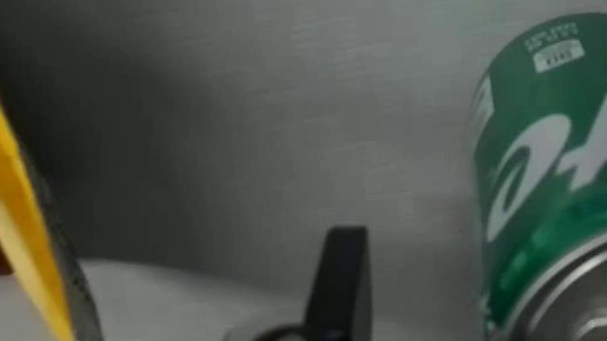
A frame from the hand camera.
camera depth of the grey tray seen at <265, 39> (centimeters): 21
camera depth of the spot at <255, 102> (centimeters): 22
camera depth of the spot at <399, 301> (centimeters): 24
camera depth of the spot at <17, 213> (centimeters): 16
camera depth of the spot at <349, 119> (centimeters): 22
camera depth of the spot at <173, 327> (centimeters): 25
